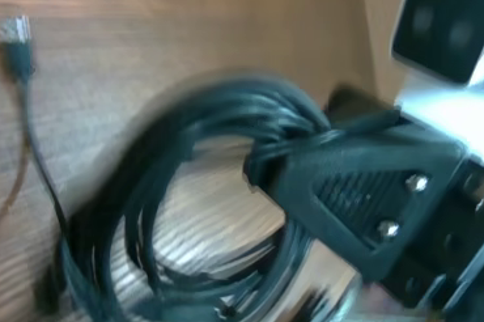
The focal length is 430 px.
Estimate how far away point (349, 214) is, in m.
0.154
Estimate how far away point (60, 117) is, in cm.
26.2
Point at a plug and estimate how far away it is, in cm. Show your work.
Position in the image: (12, 28)
Edge pixels: (10, 17), (21, 83)
Apparent size = √((21 - 10)² + (83 - 17)²) = 67 px
Real size ≈ 3.7 cm
Distance = focal length × real size / apparent size = 430 × 3.7 / 67 = 23.7 cm
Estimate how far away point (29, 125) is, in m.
0.245
